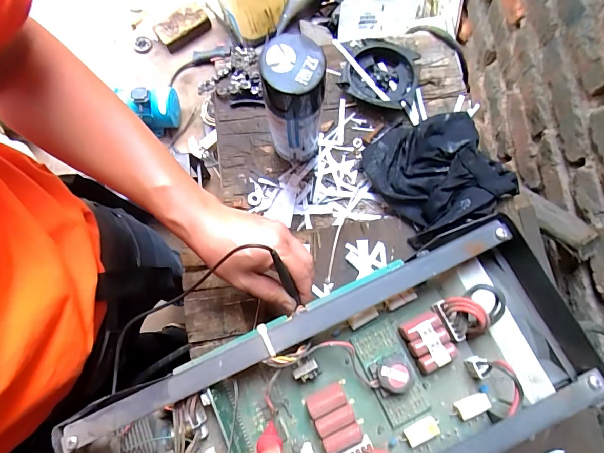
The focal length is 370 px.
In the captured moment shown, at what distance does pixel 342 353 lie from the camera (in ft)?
0.861

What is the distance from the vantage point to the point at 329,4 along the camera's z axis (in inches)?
51.58

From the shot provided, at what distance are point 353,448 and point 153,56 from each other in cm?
158.2

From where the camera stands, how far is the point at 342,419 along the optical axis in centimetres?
24.3

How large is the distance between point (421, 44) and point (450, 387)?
453mm

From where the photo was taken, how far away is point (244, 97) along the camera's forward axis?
0.511 meters

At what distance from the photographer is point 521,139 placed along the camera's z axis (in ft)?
2.319

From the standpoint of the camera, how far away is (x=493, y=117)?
2.601ft

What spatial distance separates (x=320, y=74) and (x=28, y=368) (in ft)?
1.057

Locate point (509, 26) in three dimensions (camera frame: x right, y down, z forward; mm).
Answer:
(391, -377, 694)

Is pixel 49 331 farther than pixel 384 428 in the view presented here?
Yes

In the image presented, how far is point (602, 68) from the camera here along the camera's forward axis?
0.509 meters

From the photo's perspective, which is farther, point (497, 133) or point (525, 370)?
point (497, 133)

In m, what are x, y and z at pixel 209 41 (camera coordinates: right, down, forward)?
(-0.383, -0.769, 1.532)

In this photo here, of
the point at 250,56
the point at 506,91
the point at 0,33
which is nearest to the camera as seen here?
the point at 0,33

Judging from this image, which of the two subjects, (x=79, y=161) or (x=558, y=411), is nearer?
(x=558, y=411)

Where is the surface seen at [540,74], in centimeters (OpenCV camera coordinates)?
(40.7, -26.0, 62.7)

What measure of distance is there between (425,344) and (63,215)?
329 millimetres

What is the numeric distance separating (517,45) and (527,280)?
2.034 feet

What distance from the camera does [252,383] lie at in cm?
26.7

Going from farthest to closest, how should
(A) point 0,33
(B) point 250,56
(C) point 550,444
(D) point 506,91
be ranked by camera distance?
(D) point 506,91 > (B) point 250,56 > (C) point 550,444 > (A) point 0,33

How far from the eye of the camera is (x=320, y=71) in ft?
1.030

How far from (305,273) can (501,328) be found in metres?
0.168
